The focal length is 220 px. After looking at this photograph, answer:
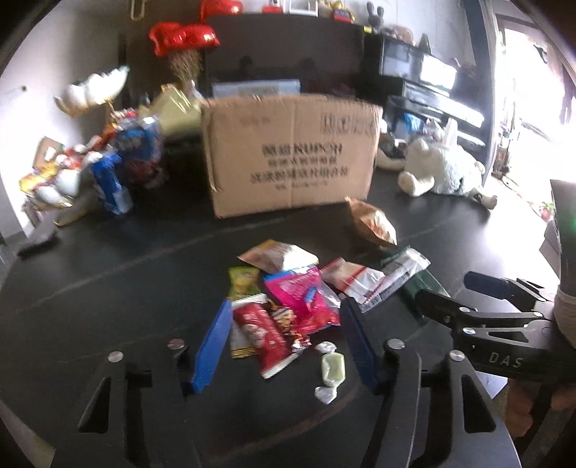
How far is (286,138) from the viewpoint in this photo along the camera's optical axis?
9.04 inches

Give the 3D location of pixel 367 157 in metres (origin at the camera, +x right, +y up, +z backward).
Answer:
(0.113, 0.120, -0.272)

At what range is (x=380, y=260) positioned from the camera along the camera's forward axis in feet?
0.800

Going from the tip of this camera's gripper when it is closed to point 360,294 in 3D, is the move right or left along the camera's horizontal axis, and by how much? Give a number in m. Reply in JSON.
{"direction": "right", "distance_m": 0.068}

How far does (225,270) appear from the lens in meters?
0.229

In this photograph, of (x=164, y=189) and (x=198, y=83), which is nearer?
(x=164, y=189)

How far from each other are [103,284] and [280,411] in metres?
0.242

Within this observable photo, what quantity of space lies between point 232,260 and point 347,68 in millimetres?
1810

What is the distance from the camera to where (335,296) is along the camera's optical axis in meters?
0.179

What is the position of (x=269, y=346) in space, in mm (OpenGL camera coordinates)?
(-11, -74, -149)

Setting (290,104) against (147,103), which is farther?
(147,103)

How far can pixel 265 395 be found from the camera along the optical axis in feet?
0.451

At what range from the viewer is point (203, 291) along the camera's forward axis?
0.679ft

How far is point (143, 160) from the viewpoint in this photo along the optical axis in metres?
0.311

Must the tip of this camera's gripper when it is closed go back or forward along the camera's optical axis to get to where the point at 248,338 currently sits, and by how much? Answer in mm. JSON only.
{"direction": "forward", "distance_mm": 26}

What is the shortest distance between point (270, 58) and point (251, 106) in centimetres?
151.6

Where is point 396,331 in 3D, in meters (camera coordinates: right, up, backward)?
(0.104, -0.081, -0.176)

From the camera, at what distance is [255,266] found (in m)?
0.228

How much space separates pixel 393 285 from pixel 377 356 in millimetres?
140

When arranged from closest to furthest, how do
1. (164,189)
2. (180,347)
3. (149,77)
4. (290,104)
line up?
(180,347) → (290,104) → (164,189) → (149,77)

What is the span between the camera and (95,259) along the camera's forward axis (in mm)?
227

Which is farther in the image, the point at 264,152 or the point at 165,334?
the point at 264,152

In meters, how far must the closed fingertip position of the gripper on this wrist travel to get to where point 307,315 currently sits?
0.042

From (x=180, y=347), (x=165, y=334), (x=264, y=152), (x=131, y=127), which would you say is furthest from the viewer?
(x=131, y=127)

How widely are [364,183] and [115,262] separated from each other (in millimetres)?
367

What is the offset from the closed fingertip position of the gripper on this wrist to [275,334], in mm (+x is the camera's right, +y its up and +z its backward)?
(-7, -33, -26)

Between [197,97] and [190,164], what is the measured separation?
1252 millimetres
